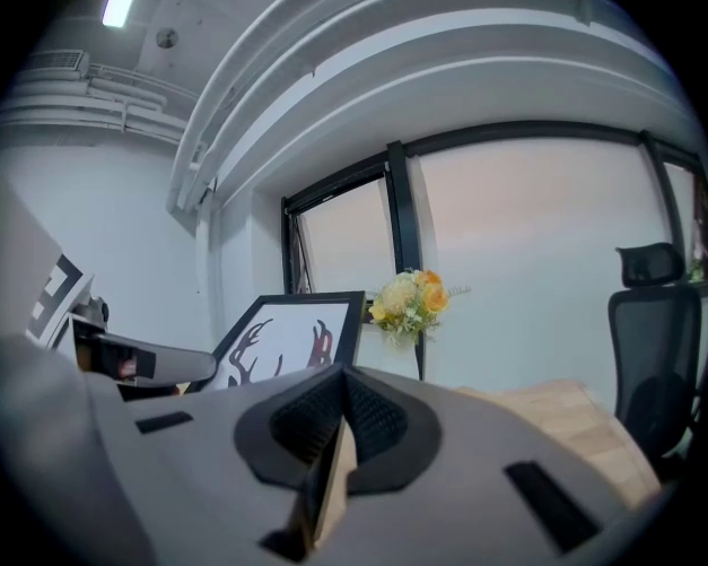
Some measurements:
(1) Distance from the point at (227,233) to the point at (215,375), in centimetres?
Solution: 163.9 centimetres
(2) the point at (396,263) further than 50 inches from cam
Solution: no
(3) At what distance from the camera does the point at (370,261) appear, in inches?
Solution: 41.3 inches
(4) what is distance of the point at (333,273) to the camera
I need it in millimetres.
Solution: 1215 millimetres
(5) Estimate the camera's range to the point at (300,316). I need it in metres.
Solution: 0.172 metres
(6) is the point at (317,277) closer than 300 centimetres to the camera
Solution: yes
